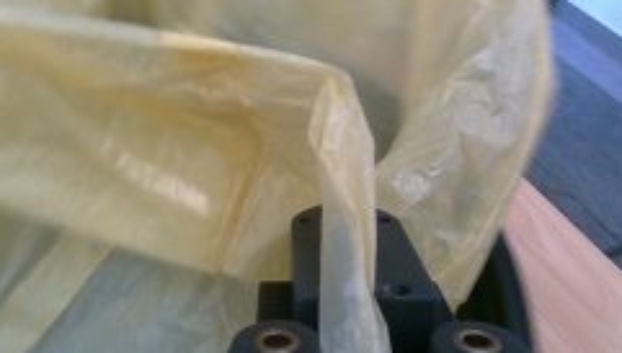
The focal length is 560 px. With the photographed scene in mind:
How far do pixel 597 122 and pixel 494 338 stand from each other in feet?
5.525

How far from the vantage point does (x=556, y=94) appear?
163.3 centimetres

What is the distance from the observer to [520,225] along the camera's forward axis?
1.705 ft

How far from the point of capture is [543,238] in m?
0.512

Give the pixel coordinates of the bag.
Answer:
(132, 168)

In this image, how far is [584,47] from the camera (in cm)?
178.2

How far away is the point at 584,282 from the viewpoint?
1.592 ft

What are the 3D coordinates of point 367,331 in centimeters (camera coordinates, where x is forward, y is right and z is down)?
(7.8, 0.8, 2.2)

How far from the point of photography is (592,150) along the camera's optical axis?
4.901 ft

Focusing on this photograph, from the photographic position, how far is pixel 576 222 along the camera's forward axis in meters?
1.329

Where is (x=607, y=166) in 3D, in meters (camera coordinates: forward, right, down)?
(1.461, 0.757, -0.024)

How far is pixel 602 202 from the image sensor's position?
1.380 m
